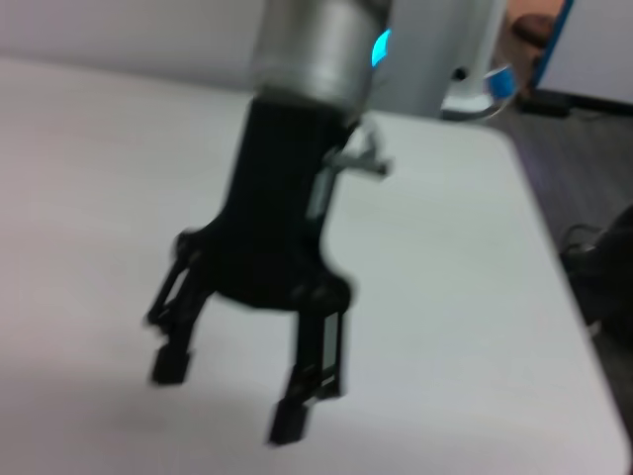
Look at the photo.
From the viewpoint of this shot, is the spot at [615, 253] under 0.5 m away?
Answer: No
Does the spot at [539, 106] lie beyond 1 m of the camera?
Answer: Yes
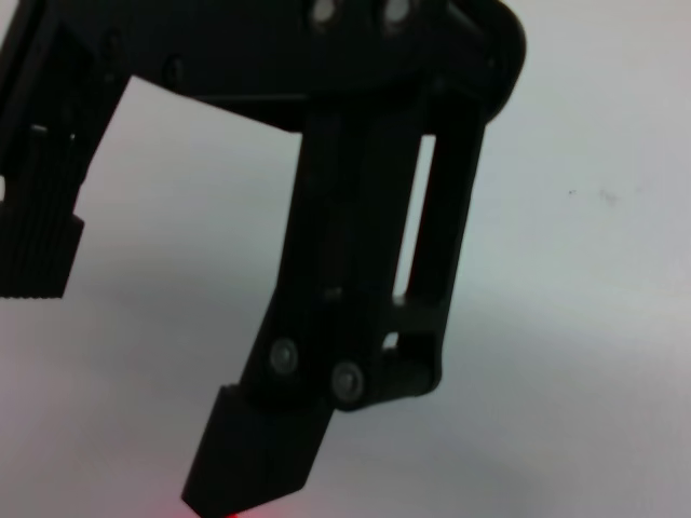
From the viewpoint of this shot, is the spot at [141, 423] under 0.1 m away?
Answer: No
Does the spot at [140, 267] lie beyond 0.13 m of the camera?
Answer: Yes
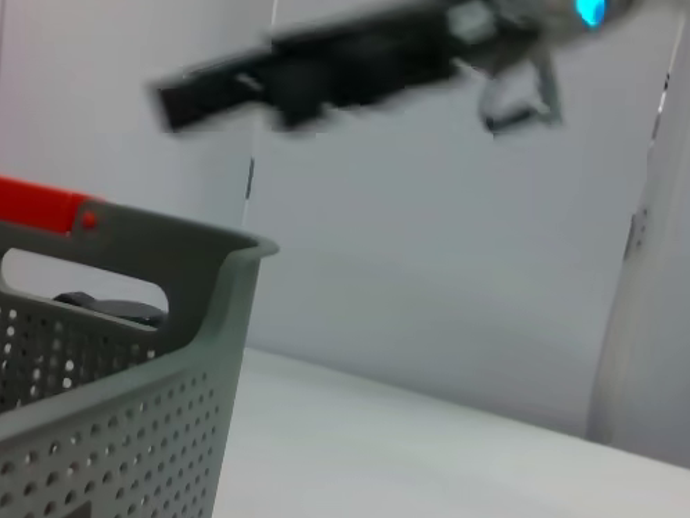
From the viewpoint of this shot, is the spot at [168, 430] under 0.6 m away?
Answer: Yes
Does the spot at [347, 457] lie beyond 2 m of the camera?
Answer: No
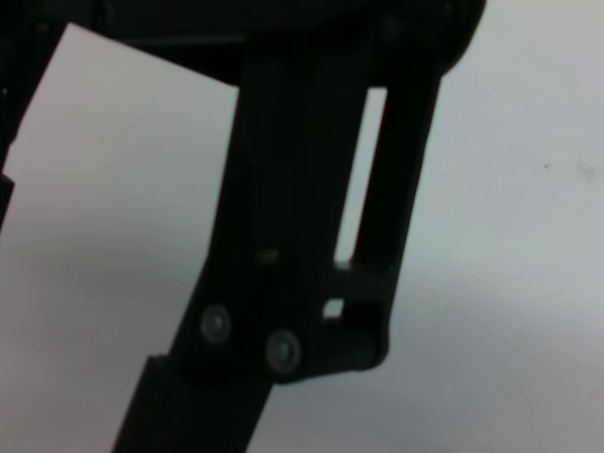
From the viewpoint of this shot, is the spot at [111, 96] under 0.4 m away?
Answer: Yes
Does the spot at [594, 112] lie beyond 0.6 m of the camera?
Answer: No
